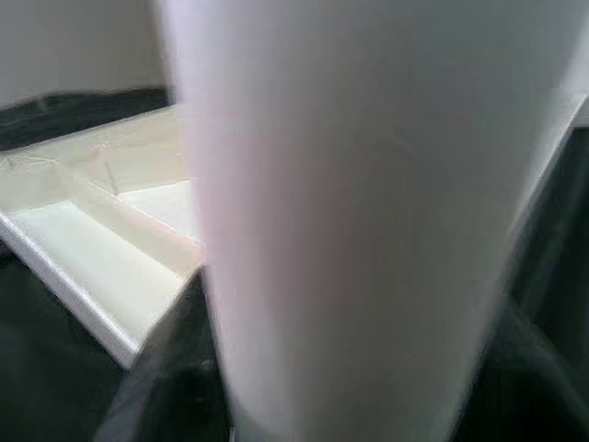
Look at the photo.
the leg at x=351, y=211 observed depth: 5cm
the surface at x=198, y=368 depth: 6cm
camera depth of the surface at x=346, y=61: 5cm
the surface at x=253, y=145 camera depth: 6cm
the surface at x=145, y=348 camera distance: 6cm
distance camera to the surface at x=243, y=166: 6cm
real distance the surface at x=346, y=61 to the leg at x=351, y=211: 2cm
